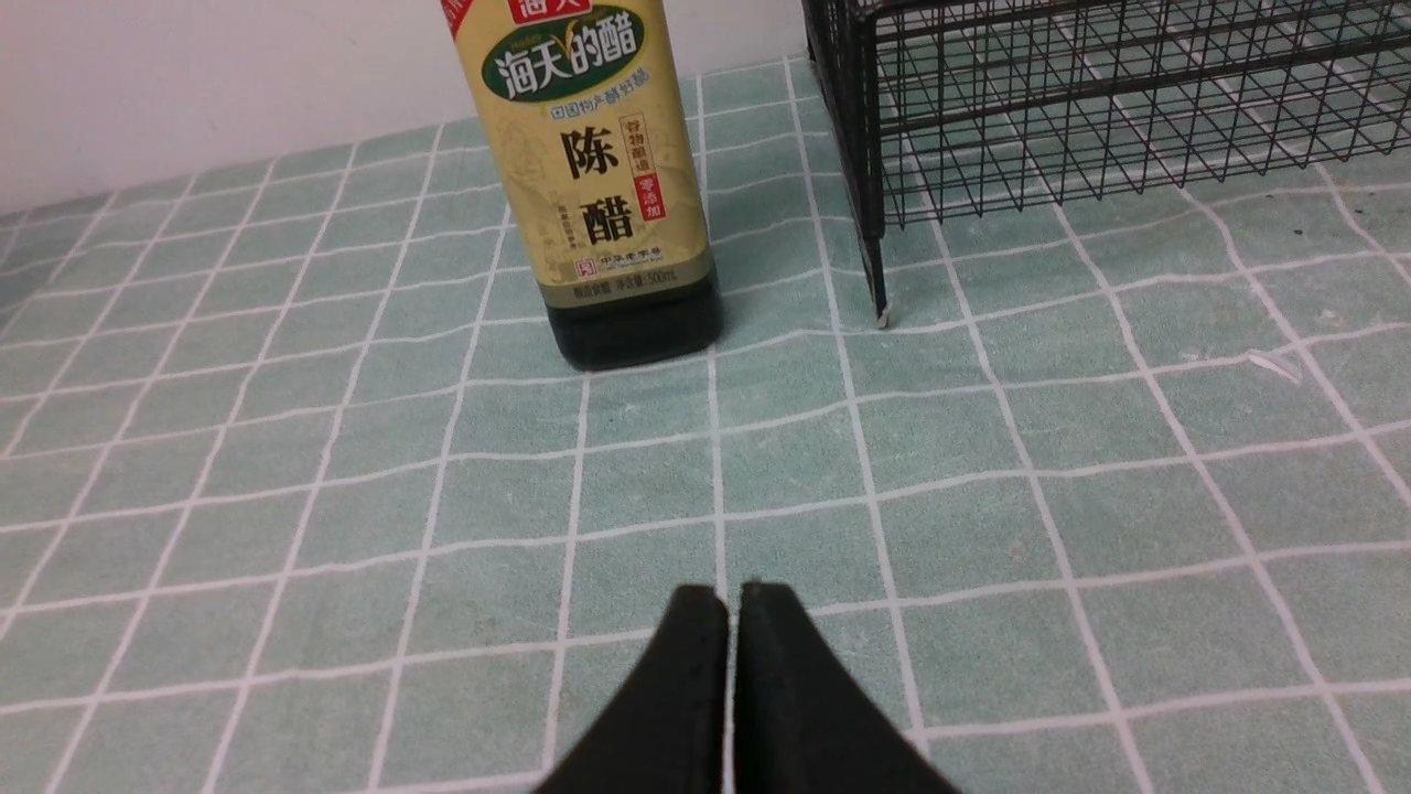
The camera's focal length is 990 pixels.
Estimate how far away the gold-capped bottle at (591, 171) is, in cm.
34.9
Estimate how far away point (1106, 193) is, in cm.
44.6
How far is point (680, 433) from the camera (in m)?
0.382
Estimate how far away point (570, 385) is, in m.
0.415
